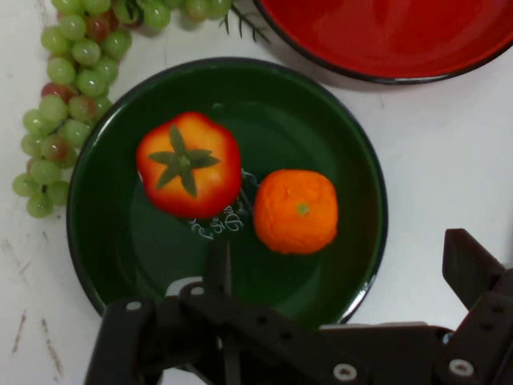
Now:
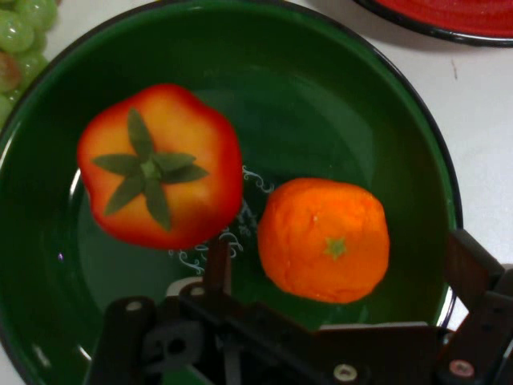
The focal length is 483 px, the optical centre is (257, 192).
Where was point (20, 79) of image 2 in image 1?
[95, 114]
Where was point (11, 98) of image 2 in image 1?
[87, 126]
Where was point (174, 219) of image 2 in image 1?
[199, 191]
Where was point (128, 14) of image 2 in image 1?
[166, 71]
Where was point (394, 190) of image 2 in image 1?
[344, 181]
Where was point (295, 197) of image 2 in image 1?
[275, 178]
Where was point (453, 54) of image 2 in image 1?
[380, 93]
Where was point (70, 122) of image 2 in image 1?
[126, 141]
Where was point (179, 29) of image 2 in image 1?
[198, 80]
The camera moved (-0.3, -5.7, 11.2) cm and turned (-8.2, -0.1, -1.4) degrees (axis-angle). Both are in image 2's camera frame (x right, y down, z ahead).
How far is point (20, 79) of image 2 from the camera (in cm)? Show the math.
In image 1: (95, 114)
Lens distortion: small
Without the rotation = (95, 114) rotated by (8.2, 0.1, 1.4) degrees = (93, 37)
Disparity in x = 93 − 20 = 73 px
Pixels from centre = 93 − 257 = -164 px
Depth = (focal length × move right − pixels from centre × move ahead) / disparity = (483 × (-0.3) − (-164) × 11.2) / 73 = (-144.9 − (-1836.8)) / 73 = 1691.9 / 73 = 23.2 cm
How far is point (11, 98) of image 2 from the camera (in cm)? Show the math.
In image 1: (87, 126)
Lens distortion: small
Without the rotation = (87, 126) rotated by (8.2, 0.1, 1.4) degrees = (85, 49)
Disparity in x = 85 − 11 = 74 px
Pixels from centre = 85 − 257 = -172 px
Depth = (focal length × move right − pixels from centre × move ahead) / disparity = (483 × (-0.3) − (-172) × 11.2) / 74 = (-144.9 − (-1926.4)) / 74 = 1781.5 / 74 = 24.1 cm
